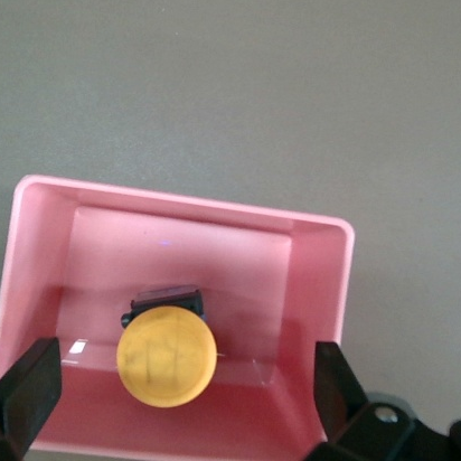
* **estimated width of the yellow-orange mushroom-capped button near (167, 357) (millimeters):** 39
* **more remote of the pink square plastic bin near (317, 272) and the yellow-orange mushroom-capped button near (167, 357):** pink square plastic bin
